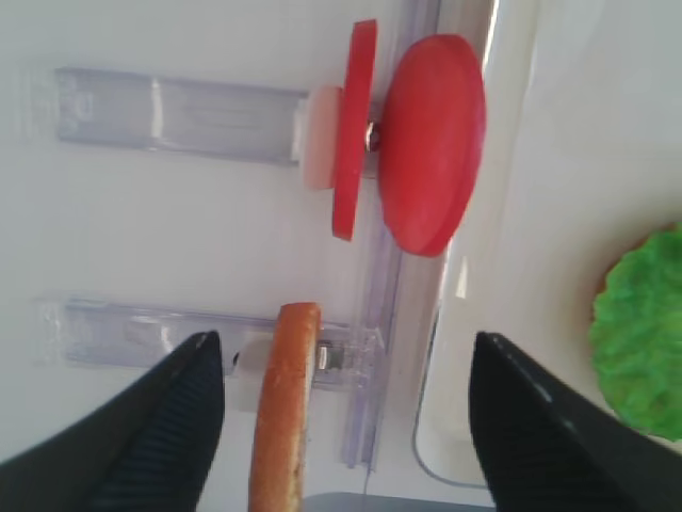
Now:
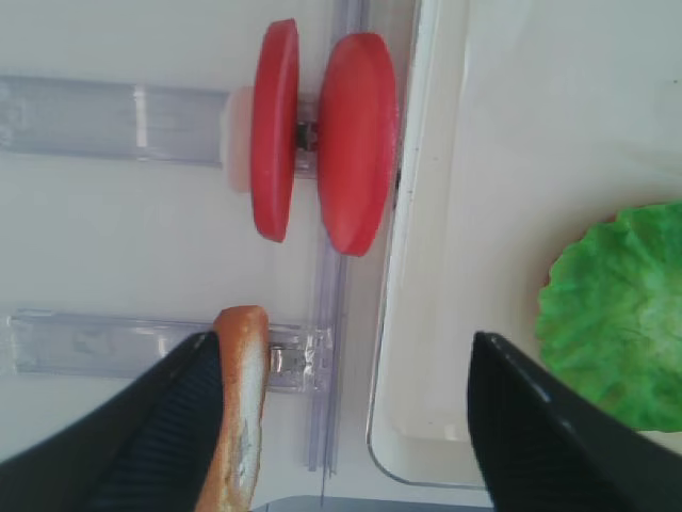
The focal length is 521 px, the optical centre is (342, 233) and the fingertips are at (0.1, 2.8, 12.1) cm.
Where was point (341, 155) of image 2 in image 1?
[419, 155]
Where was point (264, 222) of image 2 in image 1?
[343, 220]
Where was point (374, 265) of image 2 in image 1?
[426, 267]
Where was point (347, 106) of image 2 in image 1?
[429, 106]
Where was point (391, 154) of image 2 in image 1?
[479, 154]
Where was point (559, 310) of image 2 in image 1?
[614, 317]
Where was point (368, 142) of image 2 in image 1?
[455, 143]
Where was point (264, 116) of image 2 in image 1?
[358, 115]
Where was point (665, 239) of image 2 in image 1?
out of view
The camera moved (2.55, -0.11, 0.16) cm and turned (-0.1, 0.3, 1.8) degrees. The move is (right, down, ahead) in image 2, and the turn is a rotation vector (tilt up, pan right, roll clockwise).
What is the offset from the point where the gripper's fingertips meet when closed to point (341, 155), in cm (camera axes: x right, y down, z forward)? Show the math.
Match in image 1: (419, 155)
Lens distortion: small
With the camera's turn undone = (419, 155) rotated by (0.1, -0.3, -1.8) degrees = (414, 152)
Disparity in x = 414 - 341 = 73 px
Pixels from centre = 414 - 342 = 72 px
Depth = (focal length · move right - pixels from centre · move ahead) / disparity = (521 · 2.55 - 72 · 0.16) / 73 = (1328.55 - 11.52) / 73 = 1317.03 / 73 = 18.0 cm
Right of the camera = (x - centre x) · depth / focal length = (341 - 342) · 18.0 / 521 = 0.0 cm
Down from the camera = (y - centre y) · depth / focal length = (155 - 233) · 18.0 / 521 = -2.7 cm
From the fingertips = (right, down, depth) - fingertips = (0.0, -2.7, 18.0) - (0.1, 2.8, 12.1) = (-0.1, -5.5, 5.9) cm
Between the fingers? no
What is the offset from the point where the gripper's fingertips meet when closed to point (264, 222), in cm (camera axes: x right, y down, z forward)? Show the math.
Match in image 1: (343, 220)
Lens distortion: small
With the camera's turn undone = (343, 220) rotated by (0.1, -0.3, -1.8) degrees = (340, 219)
Disparity in x = 340 - 264 = 76 px
Pixels from centre = 340 - 342 = -2 px
Depth = (focal length · move right - pixels from centre · move ahead) / disparity = (521 · 2.55 - (-2) · 0.16) / 76 = (1328.55 - (-0.32)) / 76 = 1328.87 / 76 = 17.5 cm
Right of the camera = (x - centre x) · depth / focal length = (264 - 342) · 17.5 / 521 = -2.6 cm
Down from the camera = (y - centre y) · depth / focal length = (222 - 233) · 17.5 / 521 = -0.4 cm
From the fingertips = (right, down, depth) - fingertips = (-2.6, -0.4, 17.5) - (0.1, 2.8, 12.1) = (-2.7, -3.2, 5.4) cm
Between the fingers? no
